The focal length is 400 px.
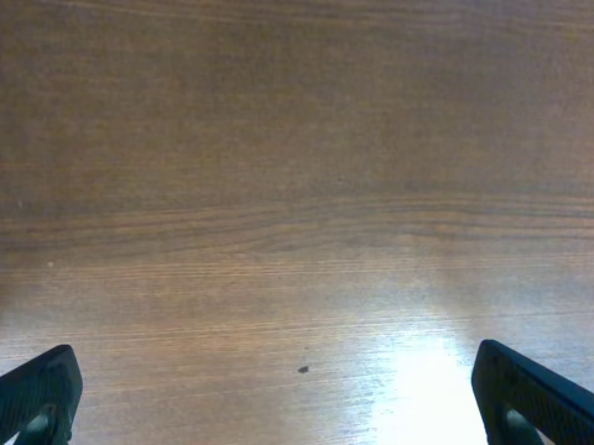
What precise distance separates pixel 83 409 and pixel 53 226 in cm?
13.7

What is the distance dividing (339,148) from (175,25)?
0.493ft

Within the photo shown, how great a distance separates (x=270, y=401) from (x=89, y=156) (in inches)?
9.09

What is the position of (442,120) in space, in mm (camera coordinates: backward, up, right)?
(-332, 83, 118)

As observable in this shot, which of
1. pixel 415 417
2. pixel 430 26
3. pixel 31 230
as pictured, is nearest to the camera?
pixel 31 230

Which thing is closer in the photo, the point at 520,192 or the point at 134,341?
the point at 134,341

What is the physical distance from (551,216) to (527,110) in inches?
3.75

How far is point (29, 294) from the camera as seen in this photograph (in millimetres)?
275

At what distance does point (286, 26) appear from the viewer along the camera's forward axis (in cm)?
30.0

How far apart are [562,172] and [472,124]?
0.321 ft

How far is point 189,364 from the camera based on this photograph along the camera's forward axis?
303 millimetres

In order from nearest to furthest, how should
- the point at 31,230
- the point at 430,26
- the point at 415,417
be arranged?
the point at 31,230 → the point at 430,26 → the point at 415,417

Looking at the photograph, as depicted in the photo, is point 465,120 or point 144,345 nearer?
point 144,345

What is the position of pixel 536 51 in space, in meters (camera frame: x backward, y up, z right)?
(-0.345, 0.145, 0.202)

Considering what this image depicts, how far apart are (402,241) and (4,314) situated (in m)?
0.30

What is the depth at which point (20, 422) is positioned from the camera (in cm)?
7.2

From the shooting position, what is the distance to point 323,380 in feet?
1.07

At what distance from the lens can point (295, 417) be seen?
0.32 m

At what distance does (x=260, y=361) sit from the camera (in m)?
0.31

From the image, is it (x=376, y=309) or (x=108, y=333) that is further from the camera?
(x=376, y=309)

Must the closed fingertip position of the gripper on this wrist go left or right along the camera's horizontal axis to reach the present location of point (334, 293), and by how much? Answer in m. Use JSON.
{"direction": "right", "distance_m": 0.035}

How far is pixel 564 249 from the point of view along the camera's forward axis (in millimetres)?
366

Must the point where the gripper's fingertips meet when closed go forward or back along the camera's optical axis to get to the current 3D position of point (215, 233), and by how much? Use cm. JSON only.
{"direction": "forward", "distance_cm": 20.5}

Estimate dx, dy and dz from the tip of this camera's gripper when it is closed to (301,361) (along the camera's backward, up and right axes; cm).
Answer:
(-22.6, -7.7, 0.8)

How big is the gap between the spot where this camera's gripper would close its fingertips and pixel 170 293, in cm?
22.1

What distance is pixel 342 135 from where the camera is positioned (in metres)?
0.32

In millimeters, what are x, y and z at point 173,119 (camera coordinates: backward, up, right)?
(-288, 75, -90)
